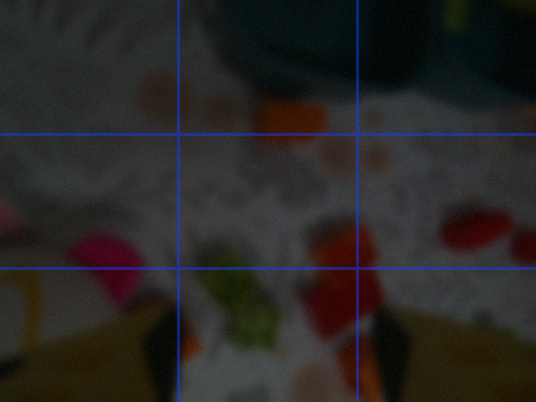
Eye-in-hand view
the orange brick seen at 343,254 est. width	3.6 centimetres
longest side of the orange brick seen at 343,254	5.2 centimetres
